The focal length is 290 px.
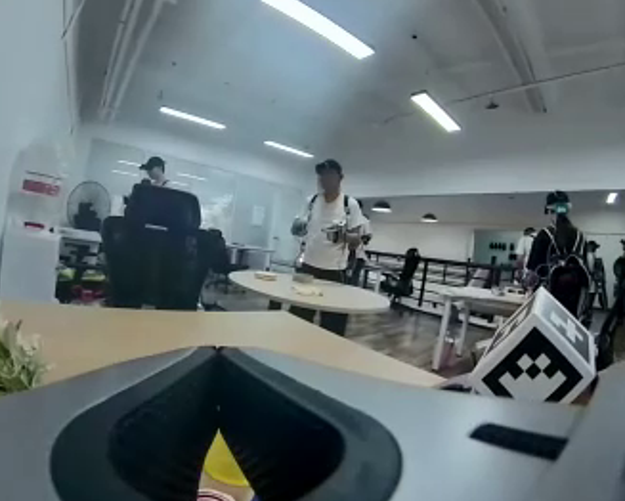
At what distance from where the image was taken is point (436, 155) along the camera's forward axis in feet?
17.184

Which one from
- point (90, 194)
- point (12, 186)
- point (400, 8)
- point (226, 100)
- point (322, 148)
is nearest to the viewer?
point (12, 186)

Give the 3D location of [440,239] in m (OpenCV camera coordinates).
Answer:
(2.836, -0.181, 6.526)

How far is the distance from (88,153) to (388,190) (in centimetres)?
563.9

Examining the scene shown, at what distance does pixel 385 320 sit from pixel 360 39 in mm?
3758

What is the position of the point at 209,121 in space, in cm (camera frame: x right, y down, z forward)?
(-172.3, -226.0, 447.1)

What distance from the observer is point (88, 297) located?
4.467 feet

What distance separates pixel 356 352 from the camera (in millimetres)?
782

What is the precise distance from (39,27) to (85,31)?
94.41 inches

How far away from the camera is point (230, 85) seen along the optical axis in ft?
14.775

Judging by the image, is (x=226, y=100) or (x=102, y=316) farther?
(x=226, y=100)

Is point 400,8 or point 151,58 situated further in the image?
point 151,58

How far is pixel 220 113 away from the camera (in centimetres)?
501.4

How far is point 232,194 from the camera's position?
544.4 centimetres

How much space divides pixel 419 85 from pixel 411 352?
3831 mm

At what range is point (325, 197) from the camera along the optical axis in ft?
7.443

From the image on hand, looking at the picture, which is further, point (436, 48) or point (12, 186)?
point (436, 48)

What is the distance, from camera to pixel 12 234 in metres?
0.878

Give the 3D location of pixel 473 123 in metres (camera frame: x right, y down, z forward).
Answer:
(2.932, -2.087, 4.773)

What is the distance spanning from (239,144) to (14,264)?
16.420ft

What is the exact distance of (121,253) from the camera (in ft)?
3.360

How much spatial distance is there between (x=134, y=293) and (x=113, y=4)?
318.6 centimetres

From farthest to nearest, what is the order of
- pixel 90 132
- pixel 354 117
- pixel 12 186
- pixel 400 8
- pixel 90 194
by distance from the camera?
pixel 354 117
pixel 90 132
pixel 90 194
pixel 400 8
pixel 12 186
